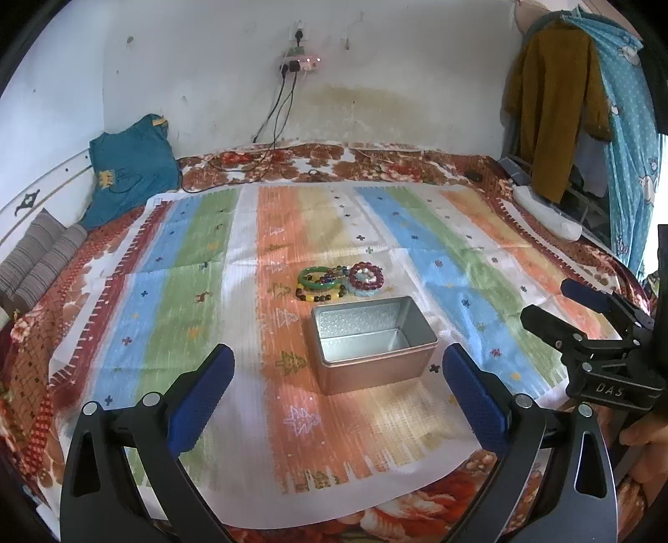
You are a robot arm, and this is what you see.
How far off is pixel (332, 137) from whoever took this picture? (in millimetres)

Roughly 1033 millimetres from the viewpoint.

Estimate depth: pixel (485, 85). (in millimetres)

I'd say 898 millimetres.

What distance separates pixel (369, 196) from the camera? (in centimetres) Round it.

Close to 78 centimetres.

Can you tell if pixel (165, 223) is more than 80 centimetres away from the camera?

nope

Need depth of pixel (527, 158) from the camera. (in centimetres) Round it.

I'd say 98 centimetres.

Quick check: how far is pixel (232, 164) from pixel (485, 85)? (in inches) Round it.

Around 52 inches, point to point.

